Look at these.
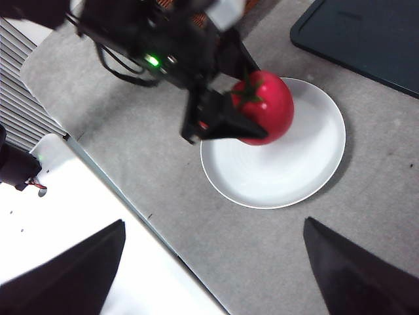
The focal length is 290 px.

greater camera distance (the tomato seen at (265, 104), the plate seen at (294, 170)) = The plate.
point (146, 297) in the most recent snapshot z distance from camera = 38 centimeters.
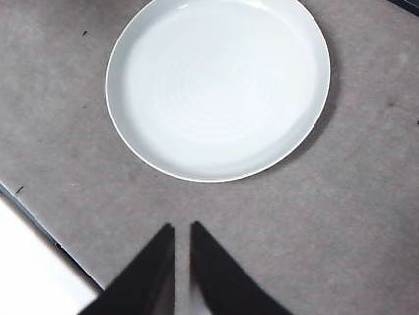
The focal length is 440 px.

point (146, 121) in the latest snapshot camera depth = 38 centimeters.
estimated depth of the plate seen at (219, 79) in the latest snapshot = 38 centimeters.
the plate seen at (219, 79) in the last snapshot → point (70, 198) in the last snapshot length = 16 centimeters.
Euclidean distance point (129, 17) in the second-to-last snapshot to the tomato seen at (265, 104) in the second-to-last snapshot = 15 centimeters.
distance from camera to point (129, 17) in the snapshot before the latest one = 24 centimeters.
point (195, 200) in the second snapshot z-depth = 36 centimeters.
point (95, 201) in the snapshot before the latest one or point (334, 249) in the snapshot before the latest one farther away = Point (95, 201) in the snapshot before the latest one.
